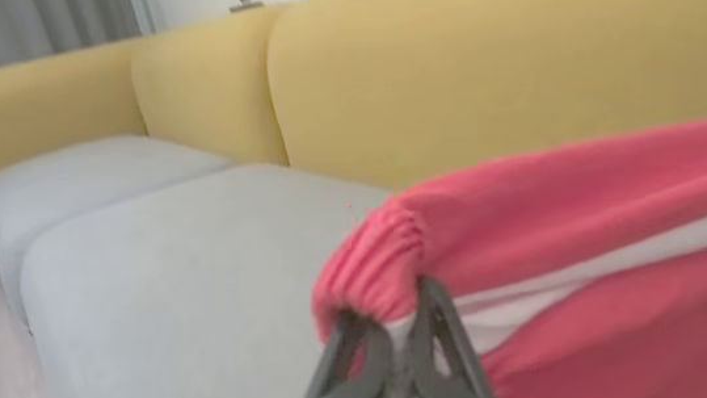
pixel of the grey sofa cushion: (184, 309)
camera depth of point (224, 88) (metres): 1.63
